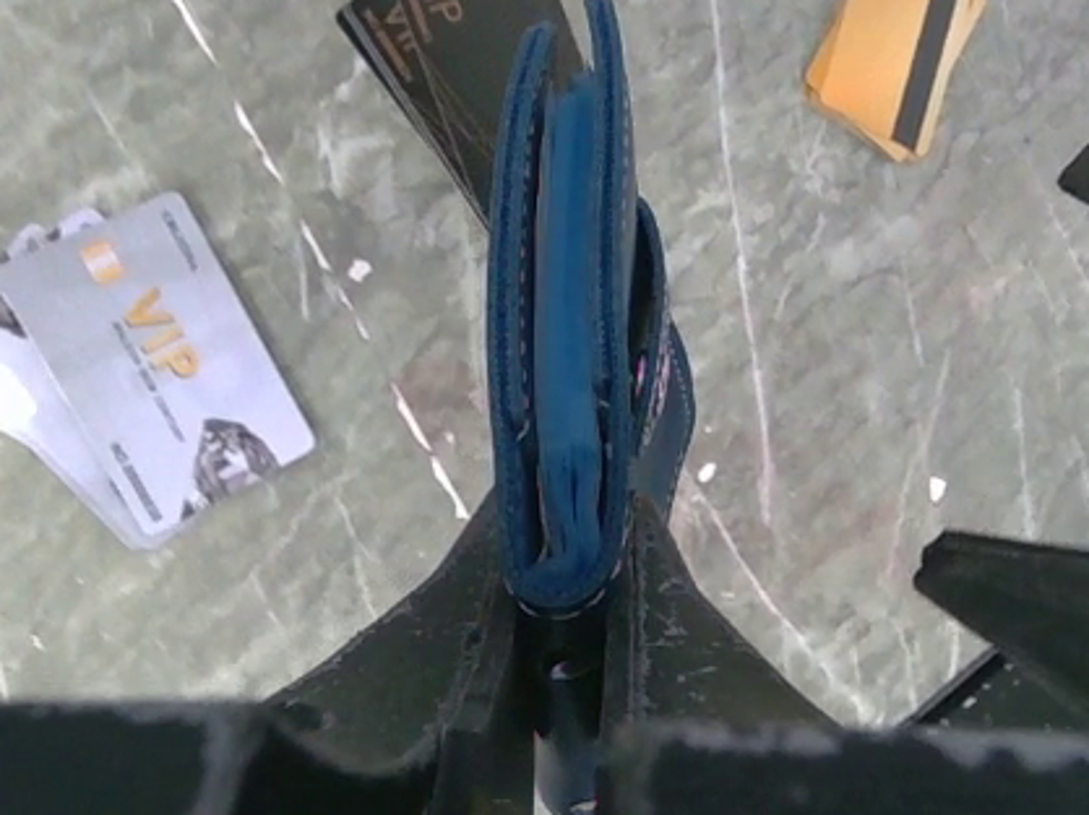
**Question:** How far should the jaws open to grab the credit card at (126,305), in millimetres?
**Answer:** 55 mm

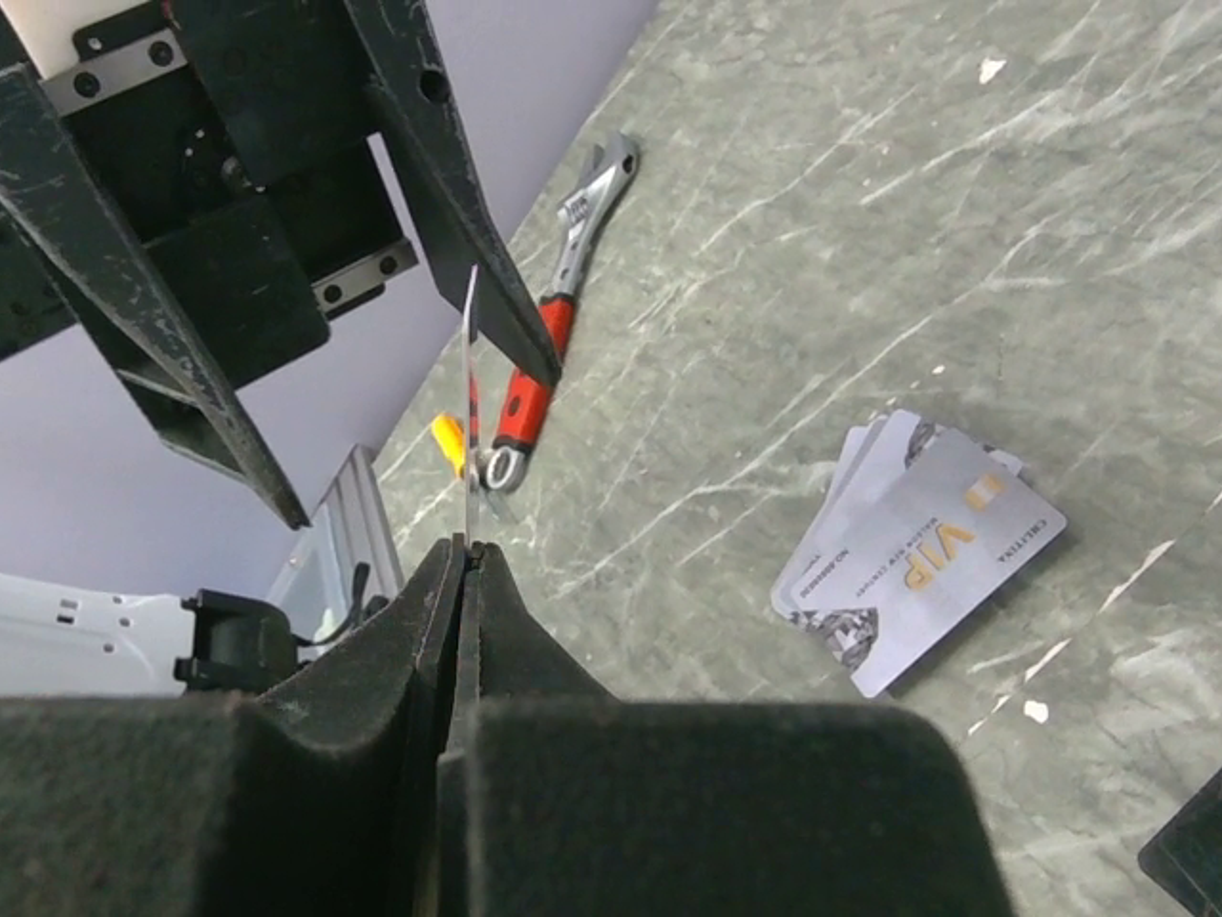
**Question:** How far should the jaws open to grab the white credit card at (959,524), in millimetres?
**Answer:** 50 mm

